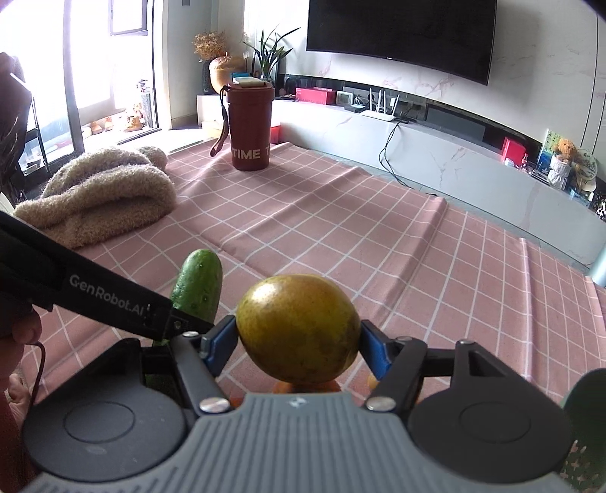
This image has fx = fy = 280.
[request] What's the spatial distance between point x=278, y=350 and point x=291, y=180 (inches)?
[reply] My estimate is 15.4in.
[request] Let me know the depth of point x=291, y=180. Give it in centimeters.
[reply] 46.4cm or so.
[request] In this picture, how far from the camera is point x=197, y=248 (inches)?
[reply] Close to 12.1in.
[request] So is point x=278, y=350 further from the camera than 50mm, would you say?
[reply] Yes.
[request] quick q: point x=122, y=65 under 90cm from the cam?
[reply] No.
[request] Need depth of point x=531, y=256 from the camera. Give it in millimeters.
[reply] 339mm.
